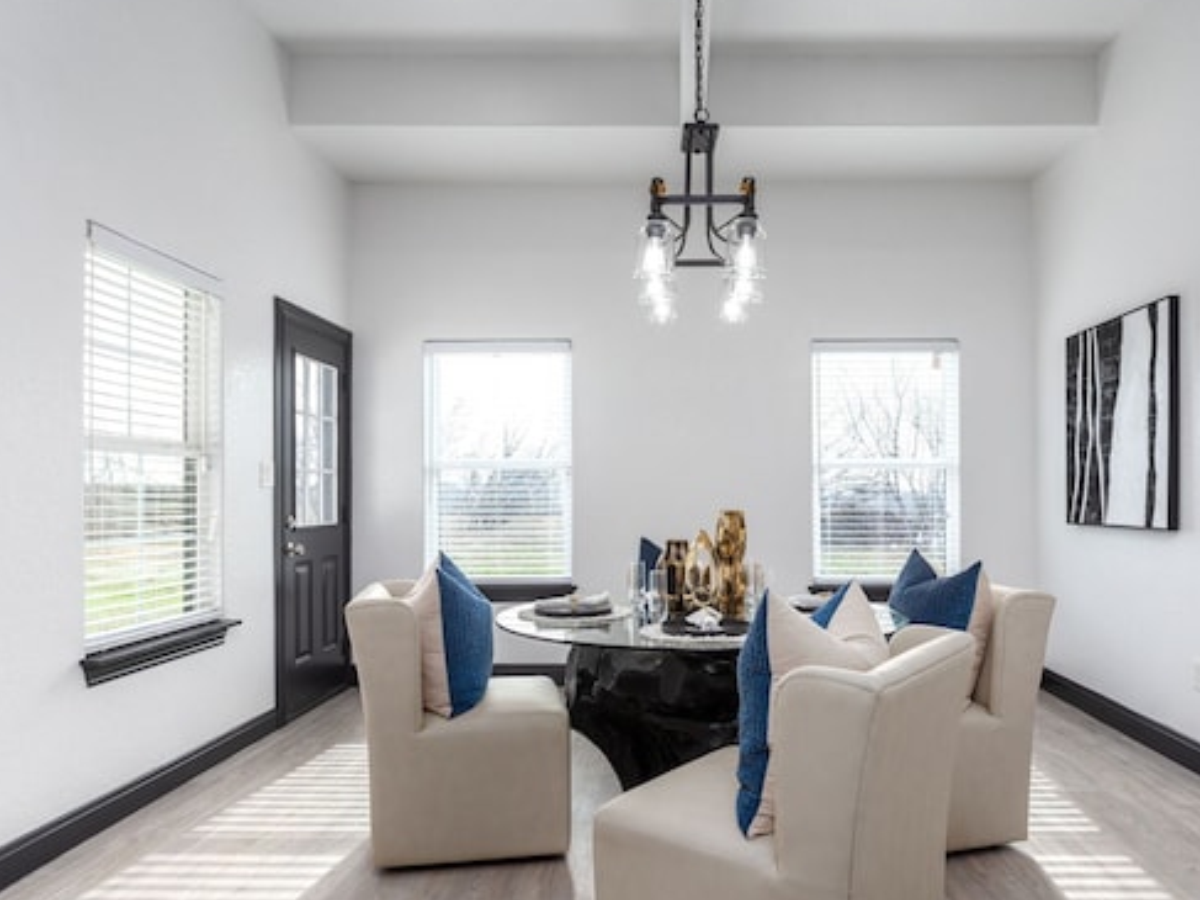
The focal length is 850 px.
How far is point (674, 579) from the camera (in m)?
2.795
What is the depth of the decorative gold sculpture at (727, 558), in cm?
280.5
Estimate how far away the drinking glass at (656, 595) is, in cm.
277.1
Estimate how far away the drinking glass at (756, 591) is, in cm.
291.8
